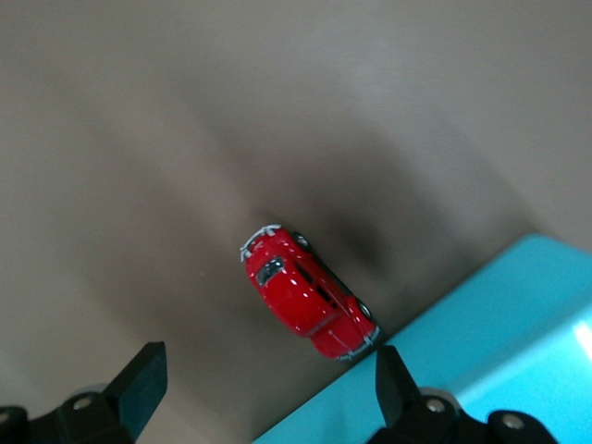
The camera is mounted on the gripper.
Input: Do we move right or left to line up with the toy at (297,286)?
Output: Right.
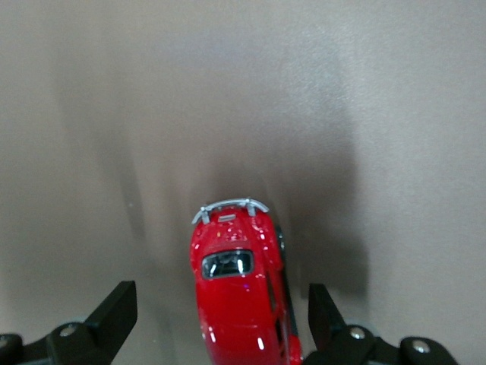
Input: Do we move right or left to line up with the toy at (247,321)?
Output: Right.
